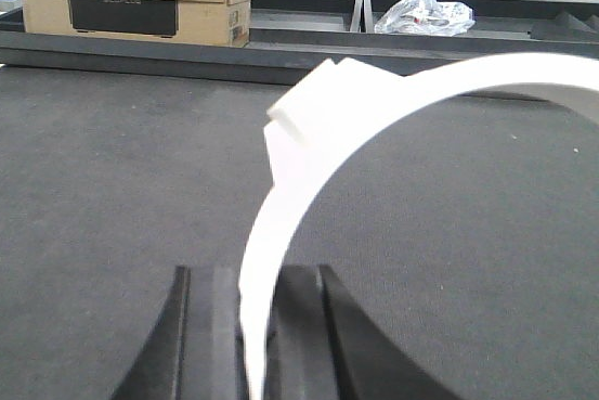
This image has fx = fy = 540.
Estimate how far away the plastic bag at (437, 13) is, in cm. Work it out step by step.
True size ≈ 28.0 cm
Opposite edges: (387, 12), (473, 15)
Size in the image = √((473 - 387)² + (15 - 12)²) = 86 px
Depth = focal length · true size / size in the image = 540 · 28.0 / 86 = 175.8 cm
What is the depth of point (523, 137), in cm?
93.7
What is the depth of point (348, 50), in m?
1.290
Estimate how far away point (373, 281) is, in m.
0.610
